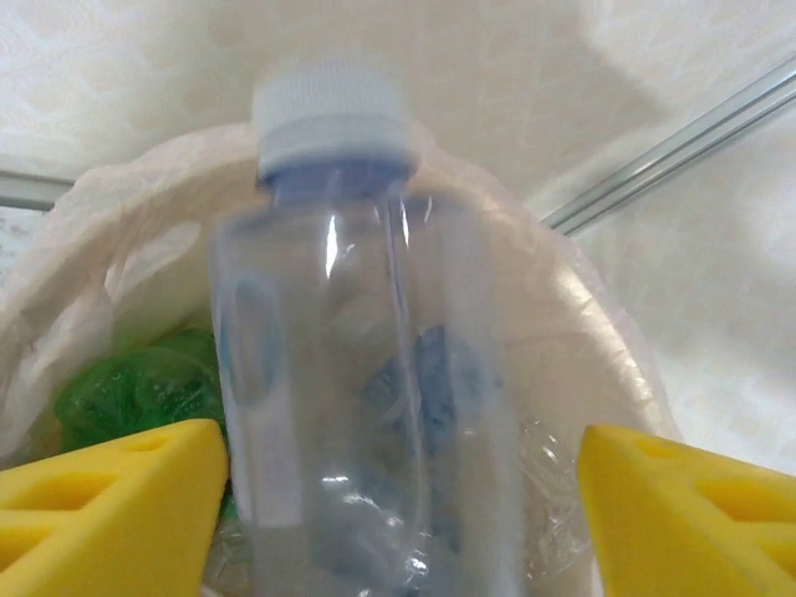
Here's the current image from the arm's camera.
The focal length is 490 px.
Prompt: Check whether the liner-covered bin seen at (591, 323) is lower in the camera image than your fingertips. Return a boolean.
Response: False.

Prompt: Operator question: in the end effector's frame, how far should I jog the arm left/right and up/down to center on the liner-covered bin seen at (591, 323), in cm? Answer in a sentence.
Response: To center the liner-covered bin seen at (591, 323) on the tool axis, the gripper moves 9.2cm to the right and 5.6cm down.

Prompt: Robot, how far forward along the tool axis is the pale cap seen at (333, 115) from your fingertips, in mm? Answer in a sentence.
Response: The approach depth from the fingertips to the pale cap seen at (333, 115) is about 117mm.

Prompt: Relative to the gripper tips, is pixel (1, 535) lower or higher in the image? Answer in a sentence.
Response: In the image, pixel (1, 535) appears lower than the gripper tips.

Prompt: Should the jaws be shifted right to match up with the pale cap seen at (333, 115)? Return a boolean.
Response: false

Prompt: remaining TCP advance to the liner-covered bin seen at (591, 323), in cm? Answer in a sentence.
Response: In the gripper's forward direction, the gap from the tips to the liner-covered bin seen at (591, 323) measures 13.3cm.

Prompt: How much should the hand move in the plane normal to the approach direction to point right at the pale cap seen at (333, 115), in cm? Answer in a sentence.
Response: Aligning the claw with the pale cap seen at (333, 115) in the tool frame takes 2.6cm to the left and 4.3cm up.

